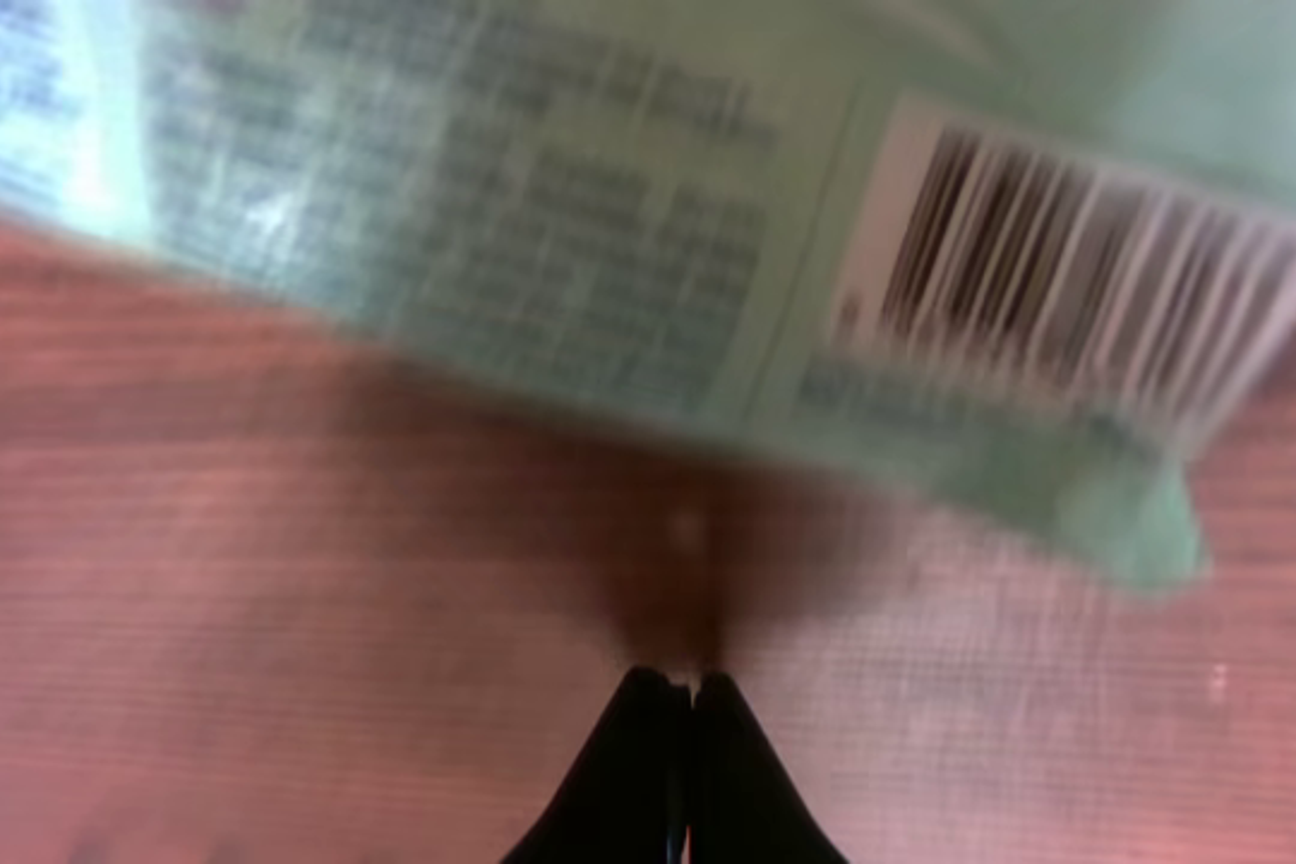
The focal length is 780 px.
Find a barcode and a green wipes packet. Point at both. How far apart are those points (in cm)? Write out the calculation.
Barcode: at (1078, 286), depth ≈ 6.8 cm
Green wipes packet: at (908, 241), depth ≈ 6.9 cm
Gap in the image plane ≈ 1.5 cm
Depth gap = 6.9 − 6.8 = 0.1 cm
Distance = √(gap in the image plane² + depth gap²) = √(1.5² + 0.1²) = 1.5 cm
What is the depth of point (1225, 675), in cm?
8.7
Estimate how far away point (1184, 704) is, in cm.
9.0
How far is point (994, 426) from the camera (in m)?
0.076
